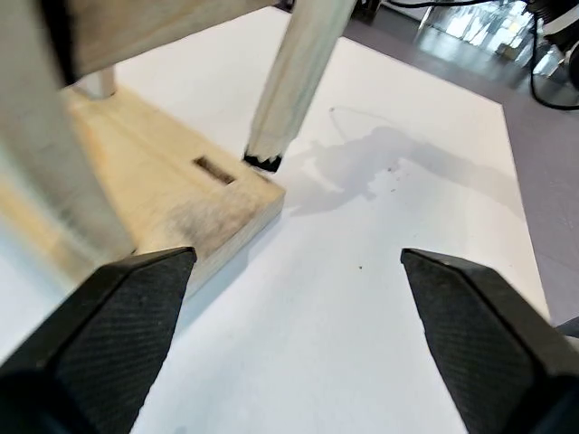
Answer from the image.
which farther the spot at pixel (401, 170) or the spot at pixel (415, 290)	the spot at pixel (401, 170)
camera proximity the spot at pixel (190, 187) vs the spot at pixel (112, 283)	the spot at pixel (112, 283)
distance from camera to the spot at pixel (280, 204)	23cm
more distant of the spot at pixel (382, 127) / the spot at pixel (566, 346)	the spot at pixel (382, 127)
